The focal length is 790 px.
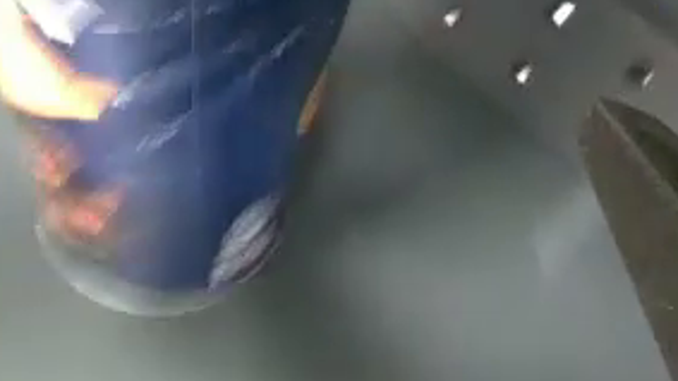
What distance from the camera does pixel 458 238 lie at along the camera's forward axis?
0.724 ft

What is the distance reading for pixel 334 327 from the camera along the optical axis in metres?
0.204

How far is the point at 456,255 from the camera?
21.8cm

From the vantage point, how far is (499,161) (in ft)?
0.708

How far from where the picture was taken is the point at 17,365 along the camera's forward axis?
200 millimetres

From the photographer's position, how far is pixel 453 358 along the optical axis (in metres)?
0.206

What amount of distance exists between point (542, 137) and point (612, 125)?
9.3cm

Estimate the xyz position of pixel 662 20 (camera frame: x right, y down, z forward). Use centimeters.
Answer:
(6.5, -3.5, 16.7)

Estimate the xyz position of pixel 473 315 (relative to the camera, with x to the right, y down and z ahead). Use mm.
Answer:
(34, 32, 212)

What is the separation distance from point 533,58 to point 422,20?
0.035 metres

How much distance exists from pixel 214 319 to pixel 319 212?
41mm

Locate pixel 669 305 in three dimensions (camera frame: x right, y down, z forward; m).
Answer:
(0.040, 0.014, 0.104)

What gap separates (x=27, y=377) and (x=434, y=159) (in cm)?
12.5

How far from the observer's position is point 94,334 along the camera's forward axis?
204 mm

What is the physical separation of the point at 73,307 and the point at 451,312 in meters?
0.101

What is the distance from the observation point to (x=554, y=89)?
0.197m

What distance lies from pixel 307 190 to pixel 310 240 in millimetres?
15

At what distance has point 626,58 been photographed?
179mm
